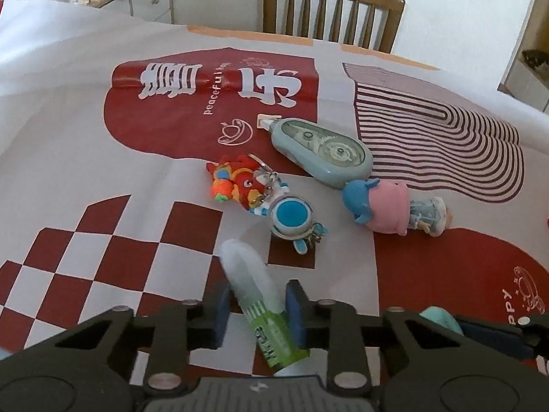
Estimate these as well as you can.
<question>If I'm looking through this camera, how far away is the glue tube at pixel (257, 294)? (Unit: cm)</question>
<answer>14.1</answer>
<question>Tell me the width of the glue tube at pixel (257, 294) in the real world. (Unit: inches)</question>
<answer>0.7</answer>
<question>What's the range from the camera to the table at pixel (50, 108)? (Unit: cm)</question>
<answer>27.4</answer>
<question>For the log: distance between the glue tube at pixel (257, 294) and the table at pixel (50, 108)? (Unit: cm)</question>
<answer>30.0</answer>
